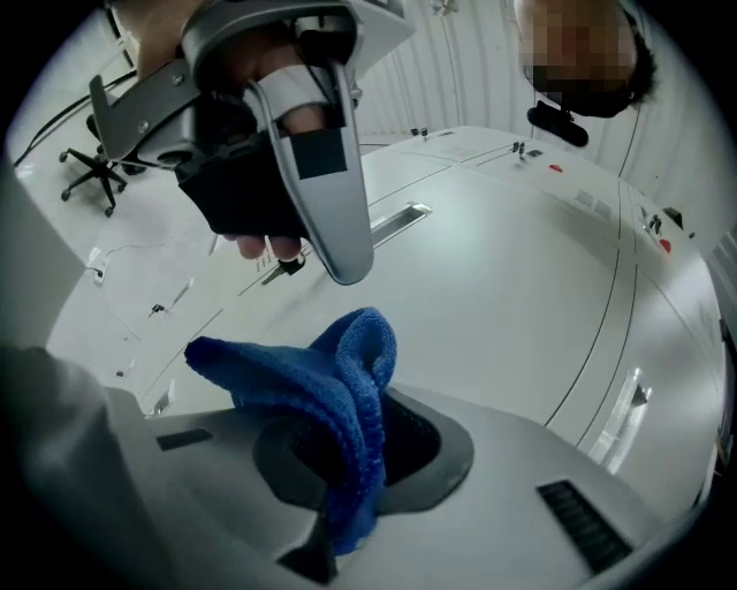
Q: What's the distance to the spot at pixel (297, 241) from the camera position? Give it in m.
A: roughly 0.10m
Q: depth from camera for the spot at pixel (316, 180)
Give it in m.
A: roughly 0.06m
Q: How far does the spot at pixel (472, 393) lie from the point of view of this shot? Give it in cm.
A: roughly 9cm
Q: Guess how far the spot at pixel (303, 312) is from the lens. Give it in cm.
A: roughly 16cm
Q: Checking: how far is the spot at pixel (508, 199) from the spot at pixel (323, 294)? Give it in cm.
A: roughly 26cm
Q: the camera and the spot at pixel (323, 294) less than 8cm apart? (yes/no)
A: no
